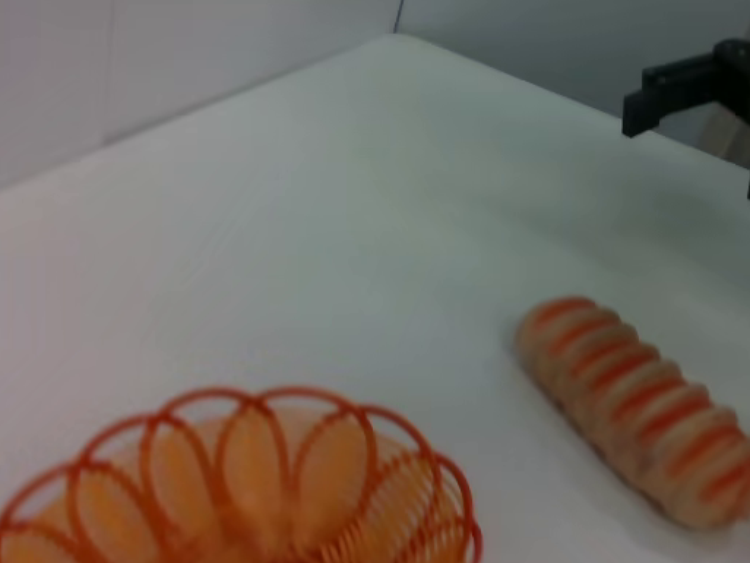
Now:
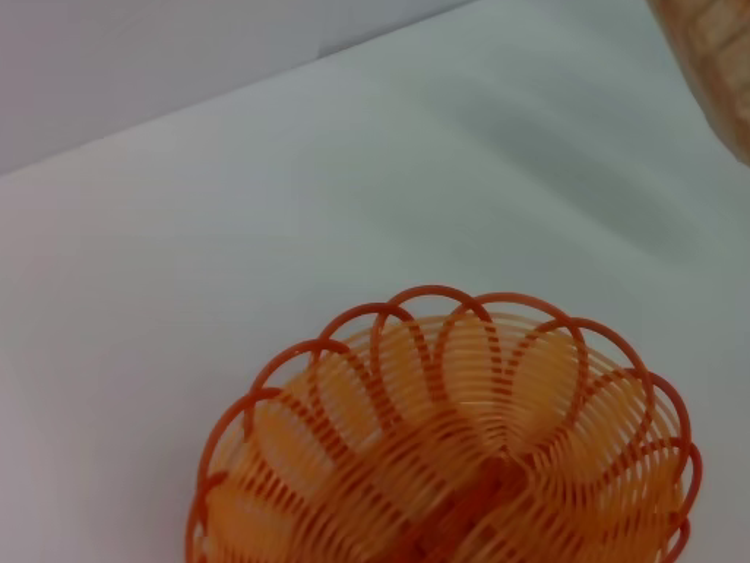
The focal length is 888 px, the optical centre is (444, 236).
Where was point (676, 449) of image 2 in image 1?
[460, 528]
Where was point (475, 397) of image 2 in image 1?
[261, 497]
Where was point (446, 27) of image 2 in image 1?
[243, 105]
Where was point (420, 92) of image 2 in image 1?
[214, 175]
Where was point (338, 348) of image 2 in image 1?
[100, 467]
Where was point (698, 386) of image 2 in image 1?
[492, 455]
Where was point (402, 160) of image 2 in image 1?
[193, 247]
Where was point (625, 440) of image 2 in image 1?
[414, 524]
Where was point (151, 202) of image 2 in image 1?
out of view
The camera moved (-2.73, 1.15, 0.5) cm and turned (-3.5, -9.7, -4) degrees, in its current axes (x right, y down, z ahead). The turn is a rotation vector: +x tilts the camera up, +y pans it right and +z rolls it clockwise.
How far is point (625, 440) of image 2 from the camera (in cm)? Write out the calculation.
Match in image 1: (414, 524)
Lens distortion: small
With the camera's turn undone = (414, 524) rotated by (3.5, 9.7, 4) degrees = (546, 469)
Parallax in x = 546 - 625 = -79 px
Pixels from centre = 546 - 444 = 102 px
Depth = (focal length * move right - pixels from centre * move ahead) / parallax = (888 * (-2.73) - 102 * 0.5) / (-79) = (-2424.24 - 51) / (-79) = -2475.24 / (-79) = 31.3 cm
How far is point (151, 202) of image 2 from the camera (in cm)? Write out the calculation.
Match in image 1: out of view, so can't triangulate
Depth by eye ~ 40.4 cm
